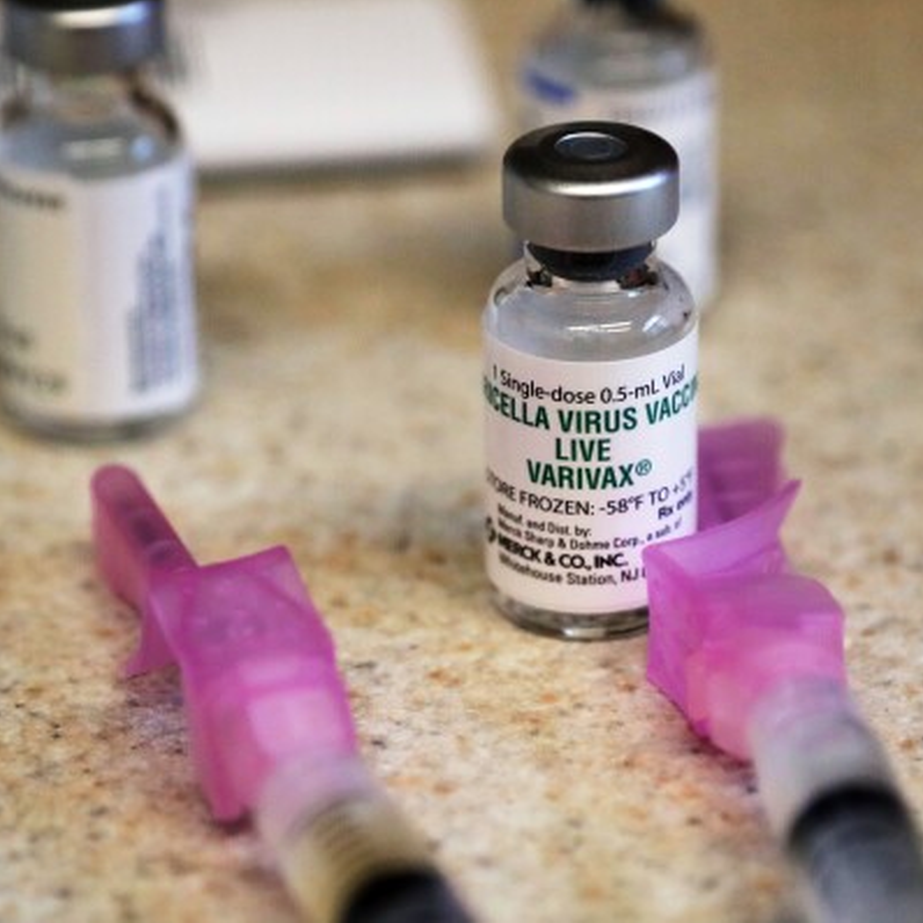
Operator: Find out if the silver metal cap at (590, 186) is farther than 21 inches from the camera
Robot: No.
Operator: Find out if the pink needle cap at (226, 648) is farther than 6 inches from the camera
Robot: Yes.
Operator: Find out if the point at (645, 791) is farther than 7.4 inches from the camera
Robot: Yes.
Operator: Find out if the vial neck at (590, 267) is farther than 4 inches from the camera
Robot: Yes.
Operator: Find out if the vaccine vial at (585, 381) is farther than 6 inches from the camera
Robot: Yes.
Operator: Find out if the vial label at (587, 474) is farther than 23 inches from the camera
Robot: No.
